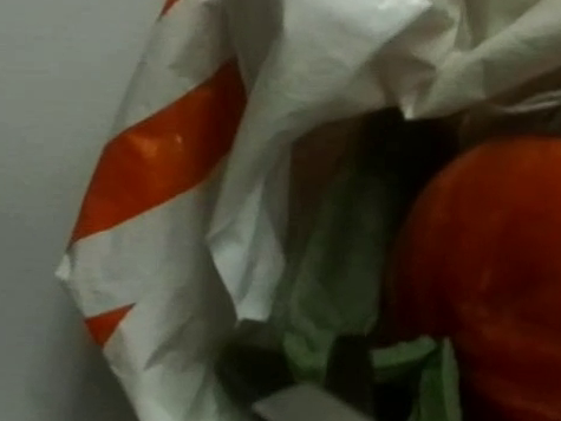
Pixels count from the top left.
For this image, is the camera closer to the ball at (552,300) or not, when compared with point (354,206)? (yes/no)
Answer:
Yes.
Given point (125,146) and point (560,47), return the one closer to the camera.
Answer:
Point (560,47).
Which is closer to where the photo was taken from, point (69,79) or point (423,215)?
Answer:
Point (423,215).
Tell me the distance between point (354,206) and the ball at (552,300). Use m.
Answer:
0.059 m.
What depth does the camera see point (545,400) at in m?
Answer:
0.179 m.
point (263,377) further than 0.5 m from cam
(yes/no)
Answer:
No.
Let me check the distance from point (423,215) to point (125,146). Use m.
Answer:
0.091 m.
